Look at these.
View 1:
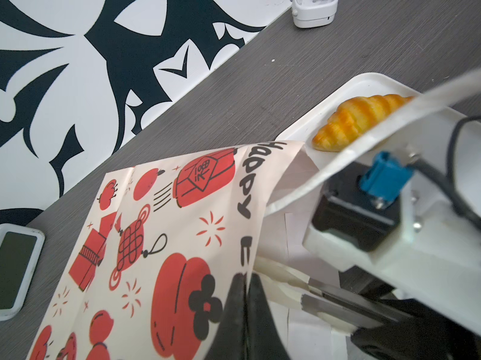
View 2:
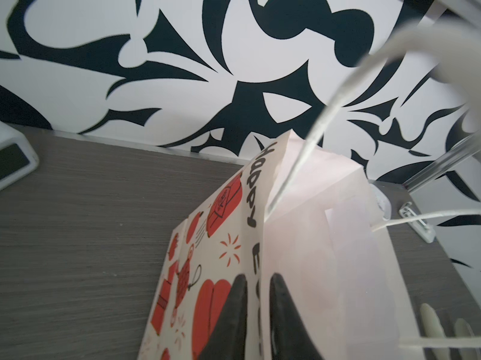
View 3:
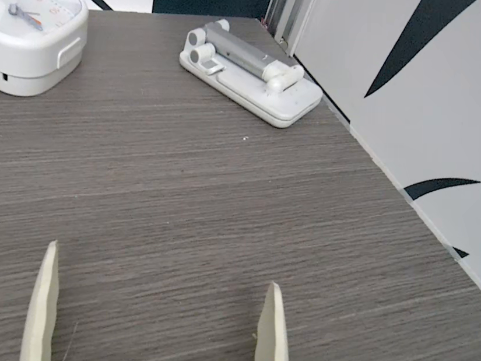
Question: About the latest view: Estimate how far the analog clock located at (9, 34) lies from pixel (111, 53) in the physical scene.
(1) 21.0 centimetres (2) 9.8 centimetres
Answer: 2

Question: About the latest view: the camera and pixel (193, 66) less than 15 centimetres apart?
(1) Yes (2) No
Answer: 2

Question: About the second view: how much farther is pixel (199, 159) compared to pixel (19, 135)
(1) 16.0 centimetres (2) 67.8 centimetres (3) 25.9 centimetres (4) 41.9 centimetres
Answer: 1

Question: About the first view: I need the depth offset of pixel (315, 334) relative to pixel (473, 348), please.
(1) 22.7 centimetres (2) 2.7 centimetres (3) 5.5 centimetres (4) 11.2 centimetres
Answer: 4

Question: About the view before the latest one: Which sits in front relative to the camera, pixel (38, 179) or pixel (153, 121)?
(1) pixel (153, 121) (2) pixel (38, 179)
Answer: 2

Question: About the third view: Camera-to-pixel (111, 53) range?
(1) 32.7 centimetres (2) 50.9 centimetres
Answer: 1

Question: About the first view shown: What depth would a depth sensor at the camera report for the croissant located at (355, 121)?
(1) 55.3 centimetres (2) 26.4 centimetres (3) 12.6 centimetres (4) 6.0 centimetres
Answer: 2

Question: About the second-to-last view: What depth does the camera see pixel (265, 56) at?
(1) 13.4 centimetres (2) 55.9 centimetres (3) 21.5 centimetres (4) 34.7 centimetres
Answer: 4

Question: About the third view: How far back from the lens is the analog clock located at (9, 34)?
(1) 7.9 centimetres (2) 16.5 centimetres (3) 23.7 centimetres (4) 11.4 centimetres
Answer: 3

